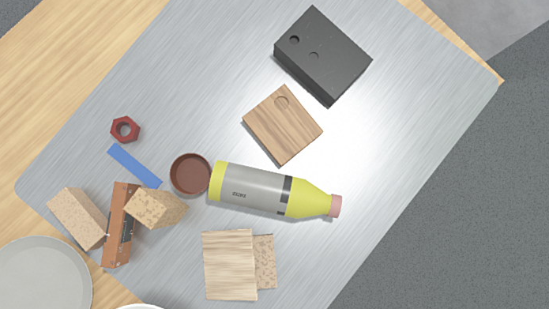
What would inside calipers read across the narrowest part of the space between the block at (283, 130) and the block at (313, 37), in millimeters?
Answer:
23 mm
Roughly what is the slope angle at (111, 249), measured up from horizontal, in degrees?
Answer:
1°
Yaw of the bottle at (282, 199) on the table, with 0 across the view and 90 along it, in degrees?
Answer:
12°
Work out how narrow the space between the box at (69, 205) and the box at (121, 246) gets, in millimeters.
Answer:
4 mm
